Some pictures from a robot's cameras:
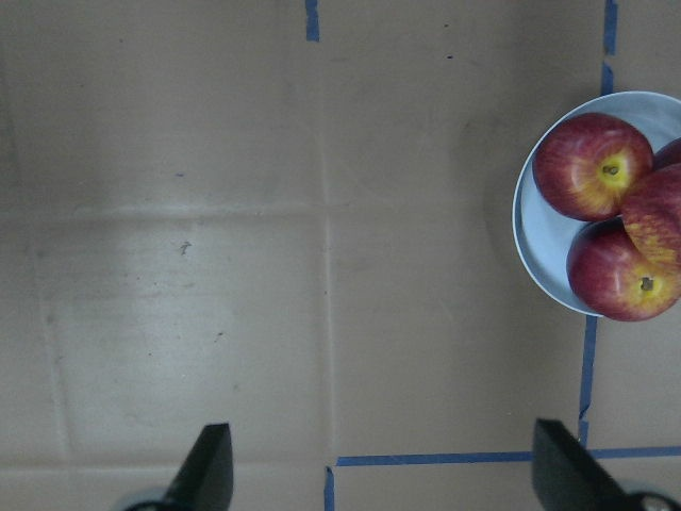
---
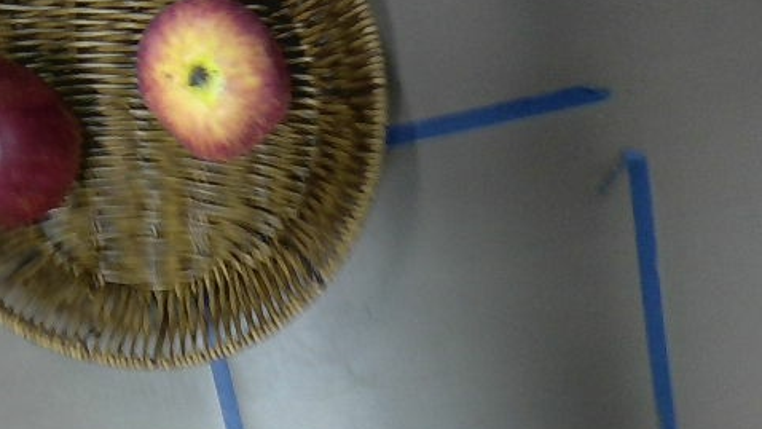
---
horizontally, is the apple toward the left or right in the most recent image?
left
